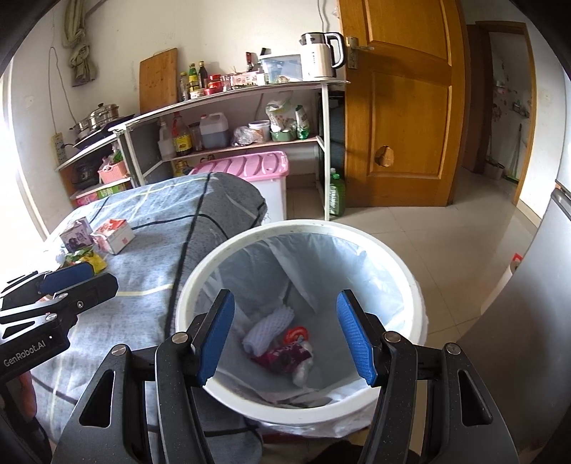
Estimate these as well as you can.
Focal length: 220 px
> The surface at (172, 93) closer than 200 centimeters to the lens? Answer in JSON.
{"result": true}
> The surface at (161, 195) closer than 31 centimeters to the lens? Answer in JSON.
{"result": false}
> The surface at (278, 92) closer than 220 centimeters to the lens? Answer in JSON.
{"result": true}
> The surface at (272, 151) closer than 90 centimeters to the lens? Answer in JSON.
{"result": false}
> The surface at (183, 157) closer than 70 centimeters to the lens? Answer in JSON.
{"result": false}
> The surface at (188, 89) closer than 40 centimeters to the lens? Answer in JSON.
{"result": false}
